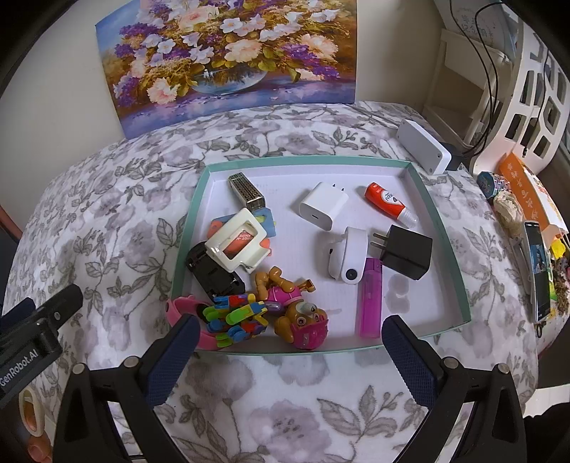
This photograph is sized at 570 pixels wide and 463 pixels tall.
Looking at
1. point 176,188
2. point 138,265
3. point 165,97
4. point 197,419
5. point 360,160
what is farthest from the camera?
point 165,97

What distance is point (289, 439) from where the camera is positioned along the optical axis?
0.14 meters

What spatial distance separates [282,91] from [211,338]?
1.555ft

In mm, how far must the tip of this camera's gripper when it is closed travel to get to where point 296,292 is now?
54

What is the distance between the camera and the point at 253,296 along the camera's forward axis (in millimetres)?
176

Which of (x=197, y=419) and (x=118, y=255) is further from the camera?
(x=118, y=255)

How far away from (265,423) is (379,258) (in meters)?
0.20

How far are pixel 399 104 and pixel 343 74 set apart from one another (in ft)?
0.63

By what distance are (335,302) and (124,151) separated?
0.56 metres

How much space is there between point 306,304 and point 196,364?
0.400 ft

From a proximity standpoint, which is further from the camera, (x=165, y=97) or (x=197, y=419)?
(x=165, y=97)

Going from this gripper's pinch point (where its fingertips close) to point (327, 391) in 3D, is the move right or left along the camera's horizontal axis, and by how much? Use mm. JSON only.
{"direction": "right", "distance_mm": 33}

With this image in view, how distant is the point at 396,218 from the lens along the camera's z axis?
23.7 cm

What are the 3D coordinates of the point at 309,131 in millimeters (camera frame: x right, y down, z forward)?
(35, -207, 340)

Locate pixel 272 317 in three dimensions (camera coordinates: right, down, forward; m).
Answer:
(-0.015, 0.061, 0.194)

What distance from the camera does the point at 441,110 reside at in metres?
0.44

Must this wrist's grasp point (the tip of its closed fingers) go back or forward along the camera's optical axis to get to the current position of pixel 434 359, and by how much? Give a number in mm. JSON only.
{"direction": "back", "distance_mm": 66}

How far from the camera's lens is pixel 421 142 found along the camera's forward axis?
28.2 cm

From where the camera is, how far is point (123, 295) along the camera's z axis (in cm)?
21.1

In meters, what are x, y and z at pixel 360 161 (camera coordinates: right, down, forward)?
(0.097, -0.120, 0.266)

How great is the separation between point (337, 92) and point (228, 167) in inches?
12.87

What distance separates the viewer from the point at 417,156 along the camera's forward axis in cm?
30.2

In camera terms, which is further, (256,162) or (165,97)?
(165,97)

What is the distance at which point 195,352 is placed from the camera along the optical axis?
18.2 cm

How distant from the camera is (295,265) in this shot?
22.0 centimetres

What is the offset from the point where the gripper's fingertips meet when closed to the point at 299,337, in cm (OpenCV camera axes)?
(0.7, 3.0, 2.9)

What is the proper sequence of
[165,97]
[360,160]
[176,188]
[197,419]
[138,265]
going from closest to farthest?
1. [197,419]
2. [138,265]
3. [360,160]
4. [176,188]
5. [165,97]
